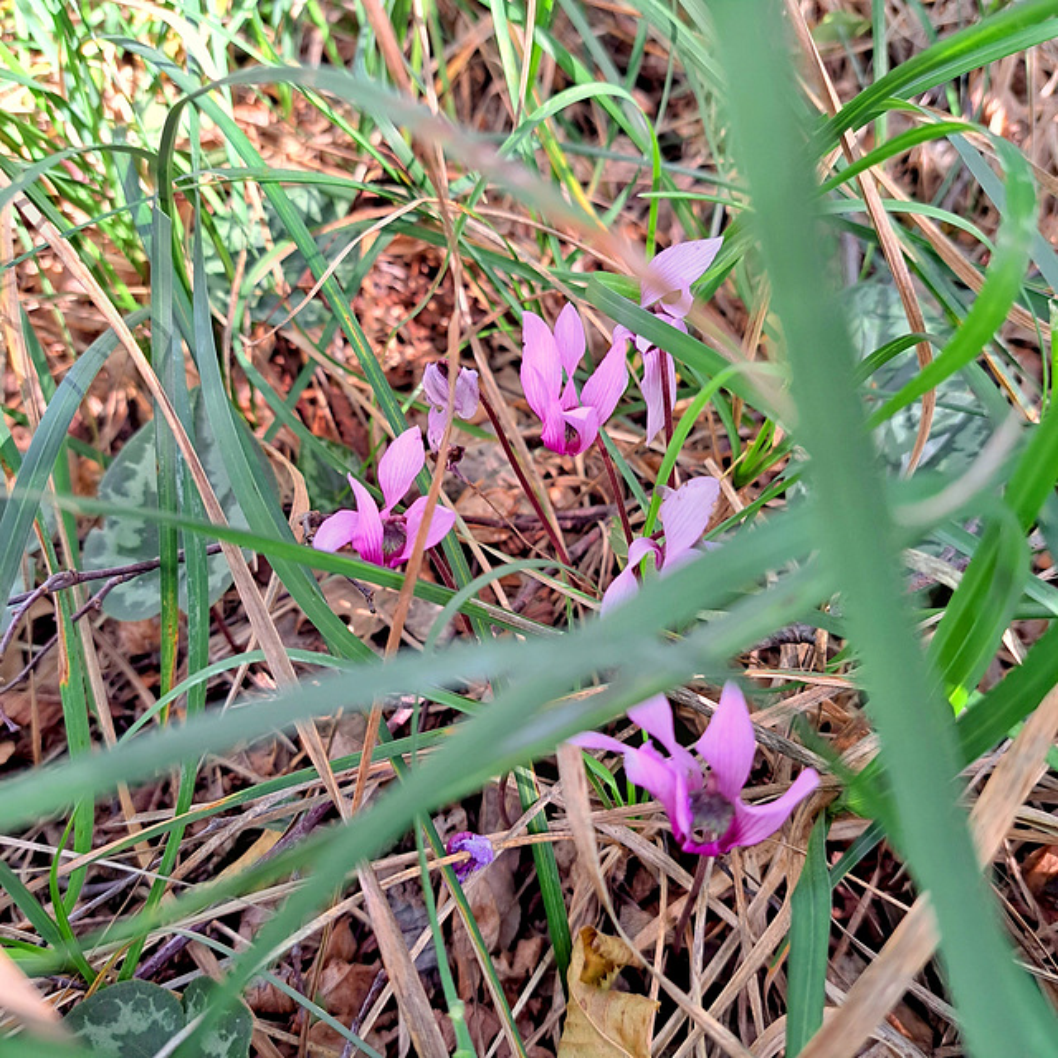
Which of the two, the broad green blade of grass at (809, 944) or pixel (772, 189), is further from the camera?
the broad green blade of grass at (809, 944)

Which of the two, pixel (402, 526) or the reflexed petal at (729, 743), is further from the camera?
pixel (402, 526)

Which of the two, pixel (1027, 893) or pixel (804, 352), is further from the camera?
pixel (1027, 893)

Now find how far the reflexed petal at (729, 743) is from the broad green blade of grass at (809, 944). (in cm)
~3.7 cm

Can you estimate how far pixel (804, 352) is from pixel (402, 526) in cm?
~11.6 cm

